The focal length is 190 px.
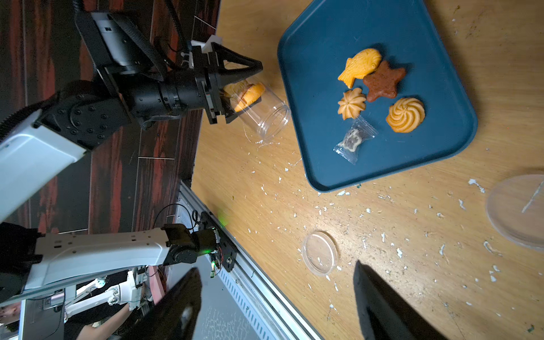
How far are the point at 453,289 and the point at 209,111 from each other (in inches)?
15.40

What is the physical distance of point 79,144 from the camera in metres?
0.26

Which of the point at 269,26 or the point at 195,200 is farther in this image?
the point at 195,200

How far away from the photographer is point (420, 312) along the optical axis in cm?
23.7

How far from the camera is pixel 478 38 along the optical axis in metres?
0.20

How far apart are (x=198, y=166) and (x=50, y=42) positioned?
0.43 meters

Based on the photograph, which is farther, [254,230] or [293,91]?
[254,230]

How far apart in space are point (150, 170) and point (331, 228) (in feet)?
2.12

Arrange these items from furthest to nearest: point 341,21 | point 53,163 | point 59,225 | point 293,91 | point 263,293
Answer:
point 59,225 > point 263,293 > point 293,91 > point 341,21 > point 53,163

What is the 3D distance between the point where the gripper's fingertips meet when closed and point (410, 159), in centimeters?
23.6

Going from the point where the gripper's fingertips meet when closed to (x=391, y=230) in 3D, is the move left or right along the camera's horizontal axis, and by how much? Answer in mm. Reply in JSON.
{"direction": "right", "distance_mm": 158}

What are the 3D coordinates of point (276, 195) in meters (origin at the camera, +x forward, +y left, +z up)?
(0.405, -0.004, -0.053)

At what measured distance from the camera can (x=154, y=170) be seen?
2.225ft

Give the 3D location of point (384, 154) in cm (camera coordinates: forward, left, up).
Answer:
(26.5, -15.1, 1.8)

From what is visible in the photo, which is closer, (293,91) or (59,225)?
(293,91)

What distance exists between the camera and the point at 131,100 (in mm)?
265

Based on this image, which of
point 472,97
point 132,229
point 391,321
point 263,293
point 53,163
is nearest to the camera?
point 391,321

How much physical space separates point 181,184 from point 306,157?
0.60 m

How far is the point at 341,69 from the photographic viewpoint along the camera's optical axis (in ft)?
1.01

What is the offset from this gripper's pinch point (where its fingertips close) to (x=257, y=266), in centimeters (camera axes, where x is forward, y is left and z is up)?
(34.9, 4.2, -16.2)

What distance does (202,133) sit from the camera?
643 mm

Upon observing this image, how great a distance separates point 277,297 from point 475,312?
30.6 cm

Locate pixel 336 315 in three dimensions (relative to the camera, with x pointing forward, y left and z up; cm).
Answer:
(31.2, -10.0, -22.4)

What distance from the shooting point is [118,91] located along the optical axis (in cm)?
25.0

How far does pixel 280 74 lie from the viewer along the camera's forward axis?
39.9 cm

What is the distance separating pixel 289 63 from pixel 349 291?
15.53 inches

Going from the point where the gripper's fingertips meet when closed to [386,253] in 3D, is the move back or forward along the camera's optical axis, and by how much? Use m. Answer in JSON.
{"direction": "forward", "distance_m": 0.168}
